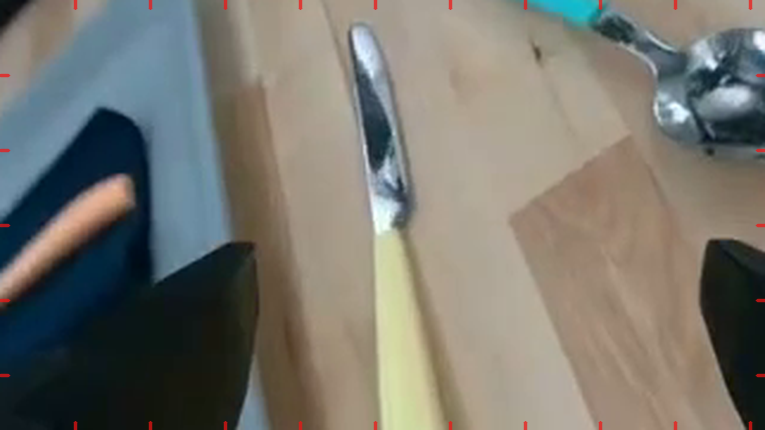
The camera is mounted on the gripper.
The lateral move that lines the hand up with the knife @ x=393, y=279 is 1.8 cm to the left.
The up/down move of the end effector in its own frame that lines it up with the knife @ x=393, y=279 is 7.3 cm down.
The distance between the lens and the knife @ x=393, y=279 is 25.4 cm.
